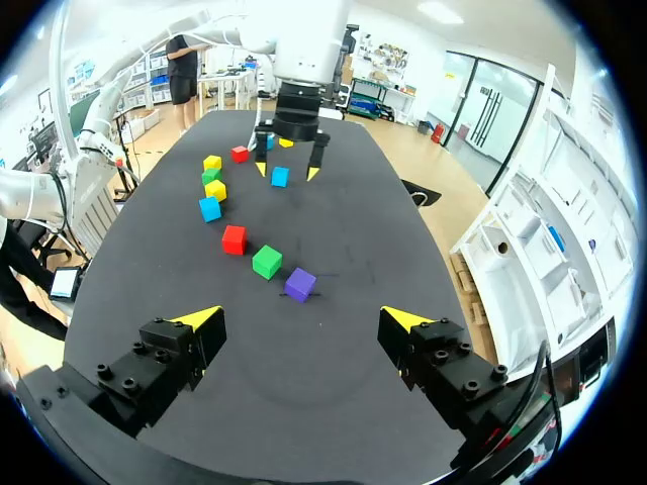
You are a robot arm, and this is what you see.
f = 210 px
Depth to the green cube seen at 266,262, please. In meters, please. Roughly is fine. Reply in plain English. Roughly 0.28 m.
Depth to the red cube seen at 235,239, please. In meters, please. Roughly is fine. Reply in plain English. Roughly 0.29 m.
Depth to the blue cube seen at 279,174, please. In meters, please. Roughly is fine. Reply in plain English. Roughly 0.42 m.
